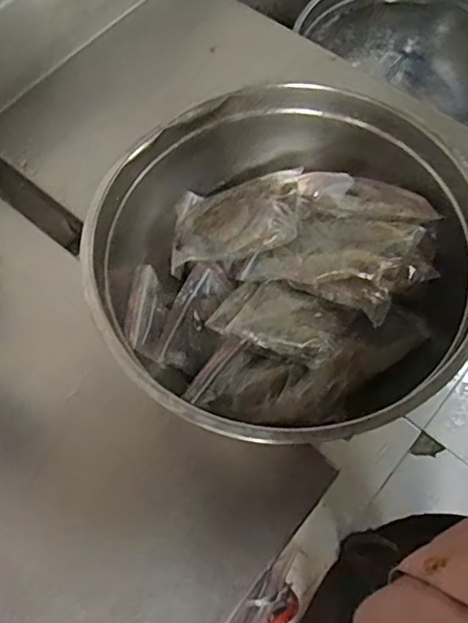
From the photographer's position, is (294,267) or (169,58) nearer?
(294,267)

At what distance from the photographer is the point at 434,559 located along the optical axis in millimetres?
340

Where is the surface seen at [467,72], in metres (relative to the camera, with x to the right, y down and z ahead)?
(0.400, -0.409, 0.965)

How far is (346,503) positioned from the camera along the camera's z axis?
1.386 m

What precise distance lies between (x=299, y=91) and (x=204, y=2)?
1.048 ft

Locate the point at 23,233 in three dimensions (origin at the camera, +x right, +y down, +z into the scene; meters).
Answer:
(-0.270, -0.101, 0.742)

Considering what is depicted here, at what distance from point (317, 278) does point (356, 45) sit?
2.269 ft

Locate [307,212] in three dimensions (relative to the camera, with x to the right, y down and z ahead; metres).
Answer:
(0.068, -0.092, 0.531)

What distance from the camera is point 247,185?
21.93 inches

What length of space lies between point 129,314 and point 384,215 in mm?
242

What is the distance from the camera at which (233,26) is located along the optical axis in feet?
2.496

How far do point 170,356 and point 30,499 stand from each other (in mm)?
250

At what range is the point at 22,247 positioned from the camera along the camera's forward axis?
74.5 cm

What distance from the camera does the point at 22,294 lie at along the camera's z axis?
0.755 m

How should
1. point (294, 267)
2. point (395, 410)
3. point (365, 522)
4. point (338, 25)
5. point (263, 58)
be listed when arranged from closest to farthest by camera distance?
point (395, 410)
point (294, 267)
point (263, 58)
point (338, 25)
point (365, 522)

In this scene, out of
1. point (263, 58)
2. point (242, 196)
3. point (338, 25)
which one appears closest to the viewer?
point (242, 196)

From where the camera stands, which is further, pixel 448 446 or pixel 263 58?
pixel 448 446

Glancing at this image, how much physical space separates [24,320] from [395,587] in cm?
58.2

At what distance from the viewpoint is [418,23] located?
1013 millimetres

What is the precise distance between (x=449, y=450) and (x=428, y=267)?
103.4 cm

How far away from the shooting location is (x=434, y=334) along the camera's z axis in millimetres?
525

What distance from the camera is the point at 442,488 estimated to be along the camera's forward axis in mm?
1384

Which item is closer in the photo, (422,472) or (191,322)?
(191,322)
